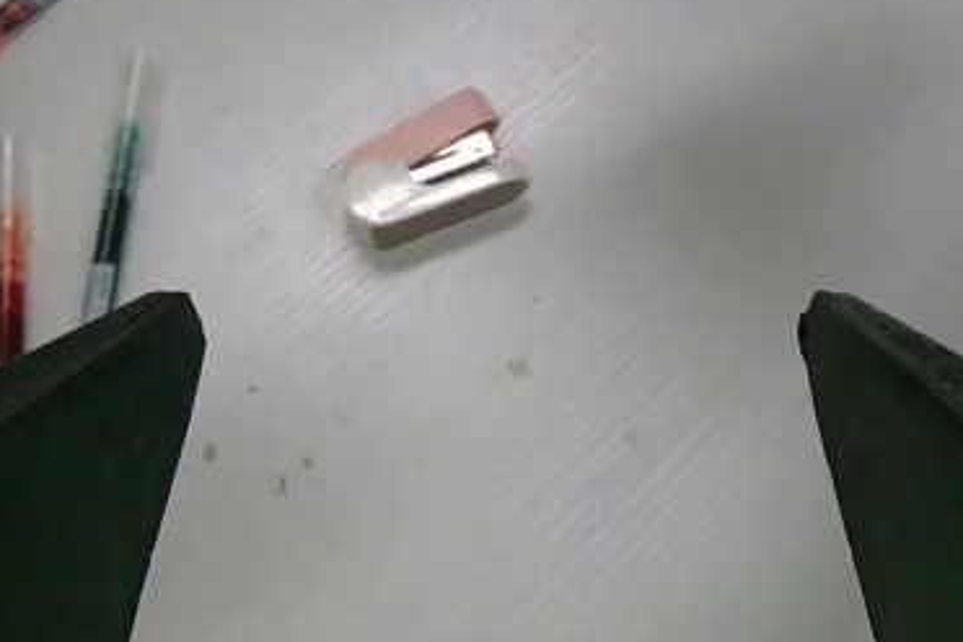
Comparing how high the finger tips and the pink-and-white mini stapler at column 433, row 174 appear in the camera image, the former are lower.
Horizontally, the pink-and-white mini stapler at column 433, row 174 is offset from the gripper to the left.
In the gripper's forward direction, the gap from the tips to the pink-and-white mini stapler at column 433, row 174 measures 150 millimetres.
